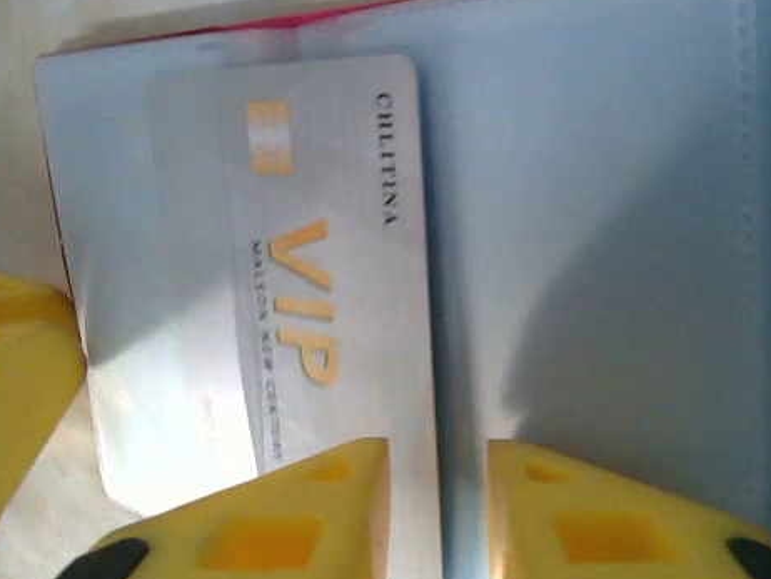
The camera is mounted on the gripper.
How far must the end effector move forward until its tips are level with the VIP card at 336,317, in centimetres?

about 1.6 centimetres

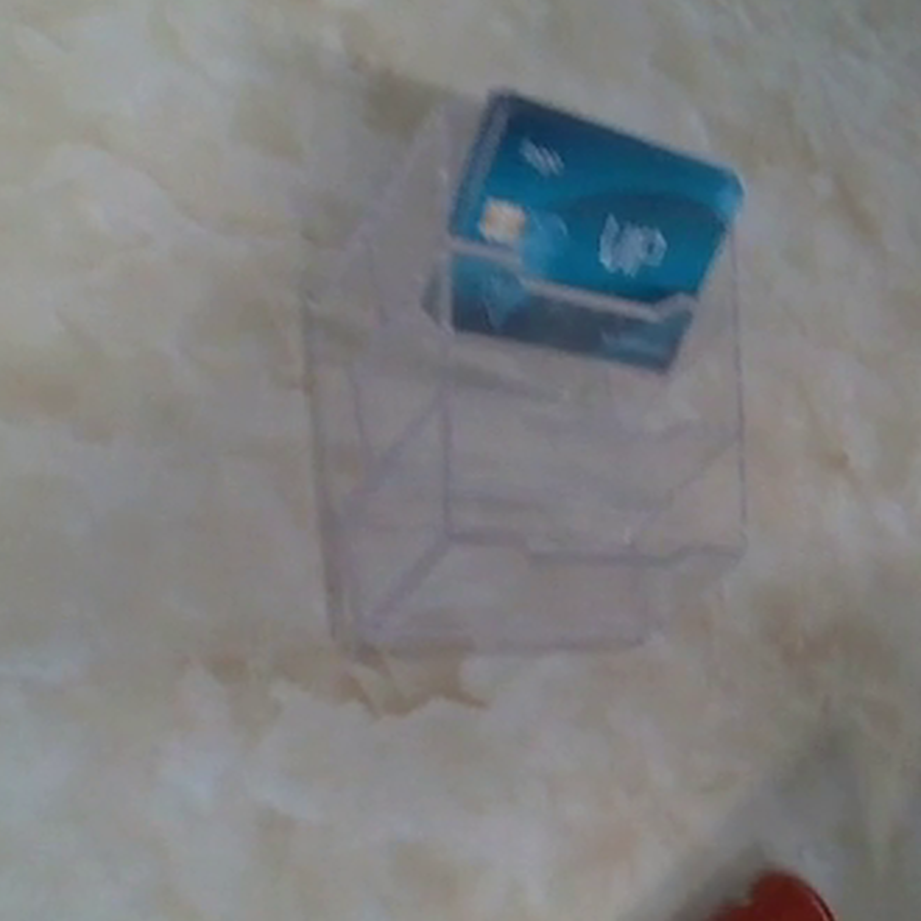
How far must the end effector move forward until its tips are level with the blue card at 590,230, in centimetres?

about 21.3 centimetres

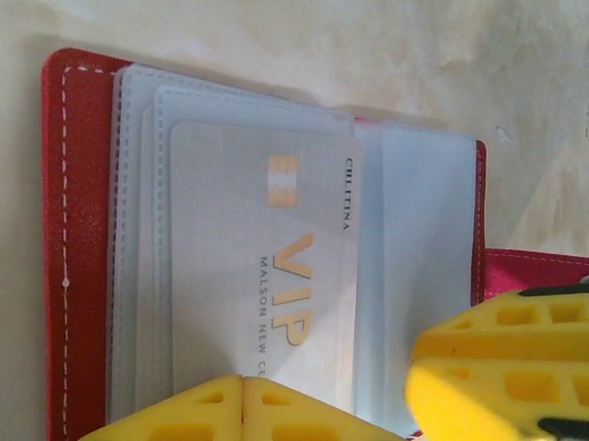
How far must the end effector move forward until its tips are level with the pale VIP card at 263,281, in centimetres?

about 1.3 centimetres

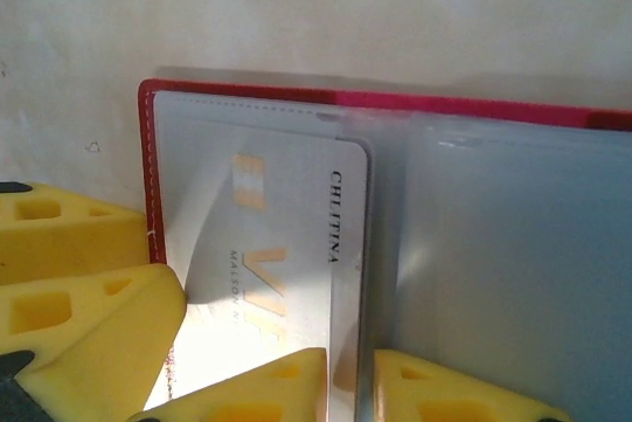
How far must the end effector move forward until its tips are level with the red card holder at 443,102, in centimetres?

about 0.8 centimetres

